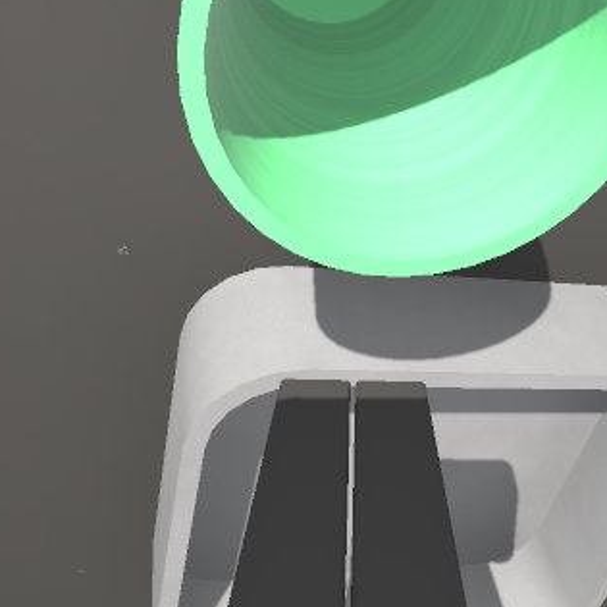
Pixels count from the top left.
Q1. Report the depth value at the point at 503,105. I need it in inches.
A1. 4.9

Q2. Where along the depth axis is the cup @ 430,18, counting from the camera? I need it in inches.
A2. 5.9

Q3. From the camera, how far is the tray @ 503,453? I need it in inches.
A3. 10.9

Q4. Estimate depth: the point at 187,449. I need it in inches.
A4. 7.5

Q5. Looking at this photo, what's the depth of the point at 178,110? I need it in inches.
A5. 7.0

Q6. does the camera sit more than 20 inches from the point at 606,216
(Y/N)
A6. N

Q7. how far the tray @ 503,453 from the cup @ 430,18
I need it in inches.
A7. 7.0

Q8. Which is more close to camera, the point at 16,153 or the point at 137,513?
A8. point at 16,153

